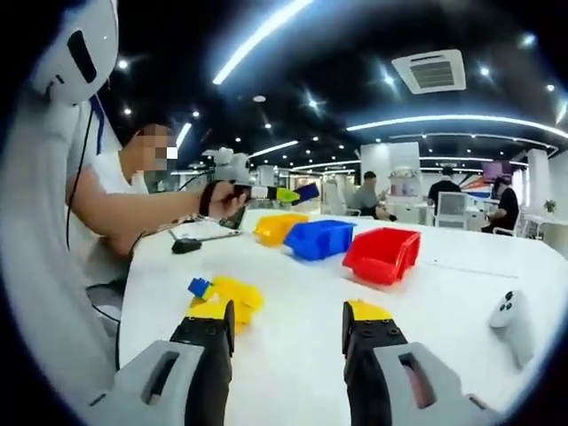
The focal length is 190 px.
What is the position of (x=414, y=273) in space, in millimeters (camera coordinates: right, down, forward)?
(266, 124, 313)

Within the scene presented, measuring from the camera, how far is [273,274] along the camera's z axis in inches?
14.35

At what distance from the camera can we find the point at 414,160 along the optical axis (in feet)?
10.386

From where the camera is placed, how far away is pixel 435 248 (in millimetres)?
448

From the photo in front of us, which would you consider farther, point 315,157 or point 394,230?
point 315,157

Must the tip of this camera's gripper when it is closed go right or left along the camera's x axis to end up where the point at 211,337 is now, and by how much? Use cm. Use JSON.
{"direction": "left", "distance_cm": 4.5}

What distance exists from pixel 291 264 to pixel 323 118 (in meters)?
3.898

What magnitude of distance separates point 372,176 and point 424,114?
188.8 cm

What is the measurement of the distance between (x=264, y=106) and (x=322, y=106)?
1120mm

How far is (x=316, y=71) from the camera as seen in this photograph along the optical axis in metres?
2.077

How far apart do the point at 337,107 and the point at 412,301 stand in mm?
3673

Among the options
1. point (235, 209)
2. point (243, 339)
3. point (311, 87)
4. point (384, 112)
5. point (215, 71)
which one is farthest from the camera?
point (384, 112)

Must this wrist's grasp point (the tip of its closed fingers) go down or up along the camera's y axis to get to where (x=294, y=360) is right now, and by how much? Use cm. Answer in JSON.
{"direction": "down", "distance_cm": 9.3}

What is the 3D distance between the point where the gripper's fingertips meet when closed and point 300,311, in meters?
0.139

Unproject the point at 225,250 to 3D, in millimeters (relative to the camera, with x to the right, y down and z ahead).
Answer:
(-179, 105, 517)

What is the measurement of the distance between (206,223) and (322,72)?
256.1cm

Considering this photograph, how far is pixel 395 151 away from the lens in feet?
11.586

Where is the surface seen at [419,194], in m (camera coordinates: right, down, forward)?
(2.645, -0.398, 3.094)

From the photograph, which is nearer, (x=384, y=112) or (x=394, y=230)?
(x=394, y=230)

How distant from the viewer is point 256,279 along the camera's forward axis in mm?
343

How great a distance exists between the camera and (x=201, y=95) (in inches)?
99.71

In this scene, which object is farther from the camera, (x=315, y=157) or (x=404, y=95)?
(x=315, y=157)

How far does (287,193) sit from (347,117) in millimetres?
3862

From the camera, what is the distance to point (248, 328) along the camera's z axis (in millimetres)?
199

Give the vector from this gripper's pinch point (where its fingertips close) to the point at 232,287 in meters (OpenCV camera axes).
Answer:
(-0.077, 0.032, 0.080)

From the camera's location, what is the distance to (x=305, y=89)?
8.466 ft

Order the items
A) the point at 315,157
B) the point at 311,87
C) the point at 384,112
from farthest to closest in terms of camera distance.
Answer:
the point at 315,157 > the point at 384,112 > the point at 311,87
